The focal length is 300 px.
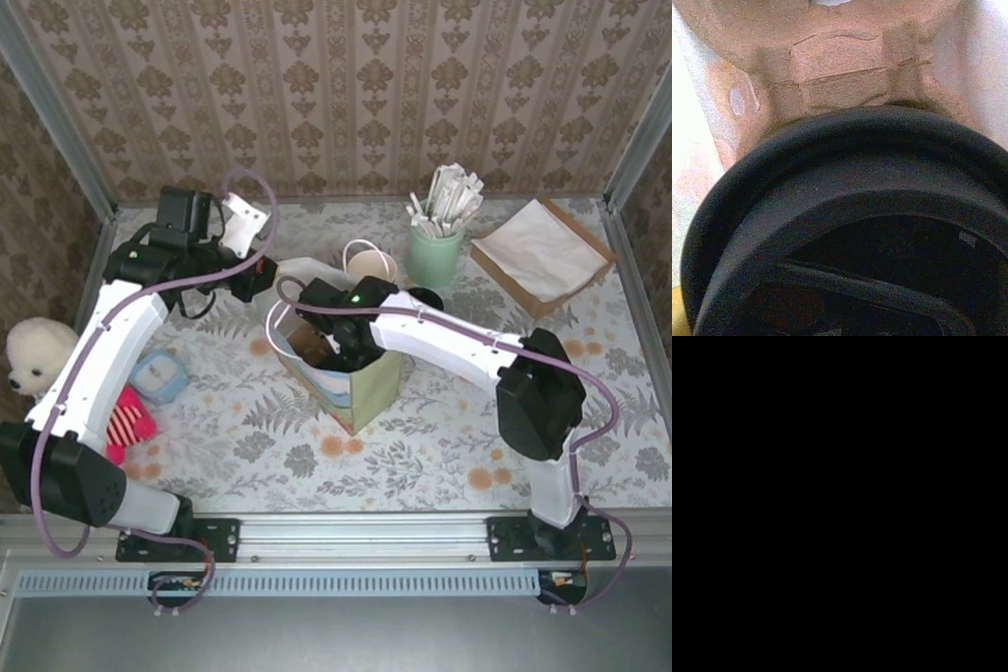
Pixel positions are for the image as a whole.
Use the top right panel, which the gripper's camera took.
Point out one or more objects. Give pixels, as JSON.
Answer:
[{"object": "moulded cardboard carrier", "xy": [847, 58]}, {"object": "takeout coffee", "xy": [870, 233]}]

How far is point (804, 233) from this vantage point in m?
0.053

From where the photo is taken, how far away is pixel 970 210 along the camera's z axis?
0.173 feet

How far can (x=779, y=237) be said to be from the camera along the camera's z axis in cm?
5.3

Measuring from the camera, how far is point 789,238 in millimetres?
53

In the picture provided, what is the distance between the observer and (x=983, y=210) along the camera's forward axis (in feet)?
0.173

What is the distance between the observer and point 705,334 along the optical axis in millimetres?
59

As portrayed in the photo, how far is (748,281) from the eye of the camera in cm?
5.5
